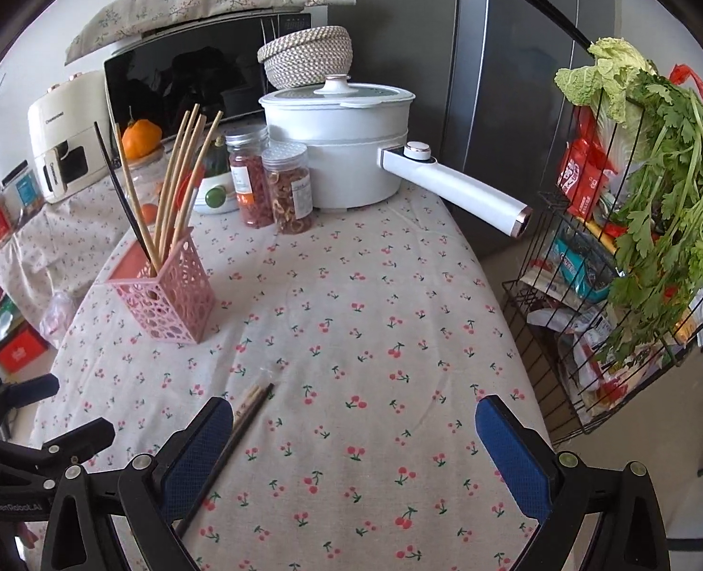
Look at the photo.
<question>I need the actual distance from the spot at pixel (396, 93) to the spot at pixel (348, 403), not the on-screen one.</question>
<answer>My estimate is 42.7cm.</answer>
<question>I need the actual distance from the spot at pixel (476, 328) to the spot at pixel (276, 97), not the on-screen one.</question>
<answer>My estimate is 40.1cm.</answer>
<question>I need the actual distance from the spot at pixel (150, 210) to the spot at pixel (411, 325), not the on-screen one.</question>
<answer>My estimate is 48.7cm.</answer>
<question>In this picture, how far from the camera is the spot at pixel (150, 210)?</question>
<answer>It's 43.2cm away.</answer>
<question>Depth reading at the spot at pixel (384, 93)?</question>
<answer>I'd estimate 37.1cm.</answer>
